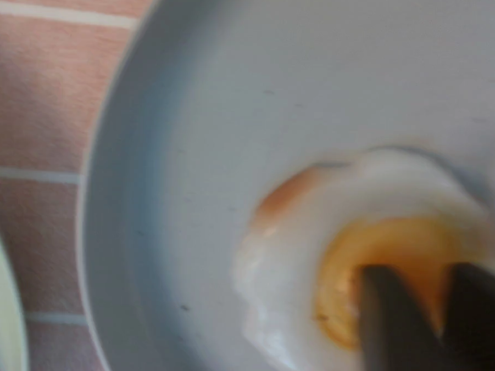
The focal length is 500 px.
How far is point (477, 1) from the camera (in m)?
0.12
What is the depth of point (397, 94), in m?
0.13
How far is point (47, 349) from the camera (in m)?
0.14
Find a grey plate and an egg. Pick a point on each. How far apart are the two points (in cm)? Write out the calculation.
Grey plate: at (290, 71), depth ≈ 12.5 cm
Egg: at (381, 209), depth ≈ 12.9 cm
Difference in the image plane ≈ 4.2 cm
Depth difference = 12.9 - 12.5 = 0.4 cm
Straight-line distance = √(difference in the image plane² + depth difference²) = √(4.2² + 0.4²) = 4.2 cm
